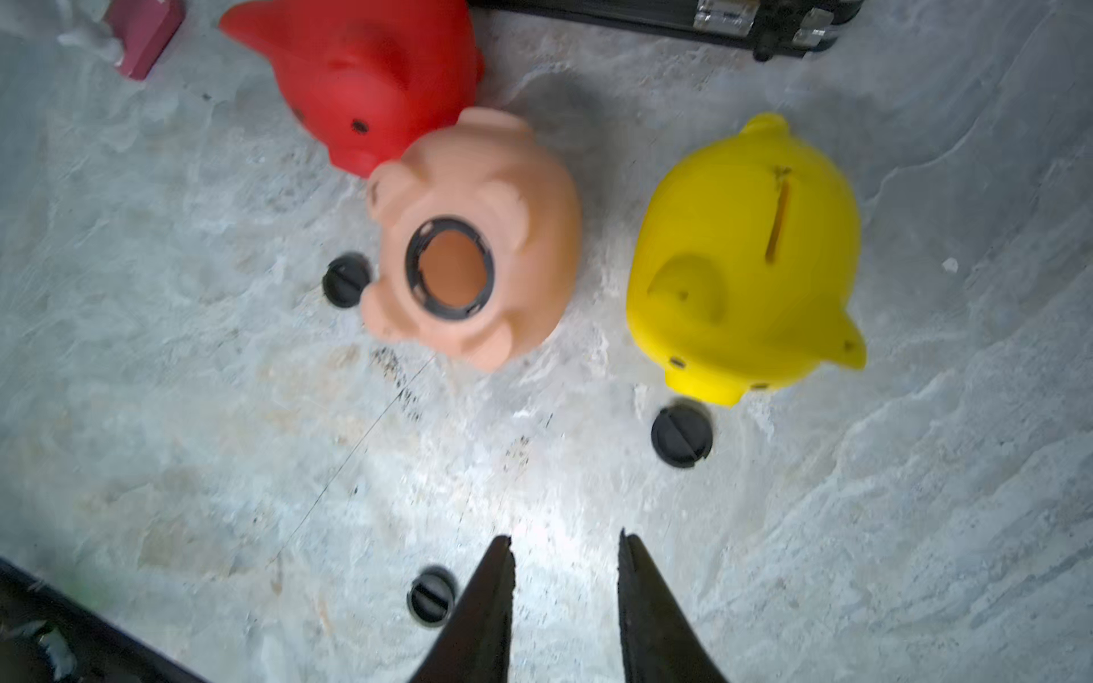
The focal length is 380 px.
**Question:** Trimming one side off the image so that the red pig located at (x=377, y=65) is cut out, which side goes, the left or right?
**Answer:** Left

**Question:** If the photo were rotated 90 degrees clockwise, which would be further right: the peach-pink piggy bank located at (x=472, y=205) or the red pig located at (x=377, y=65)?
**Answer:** The red pig

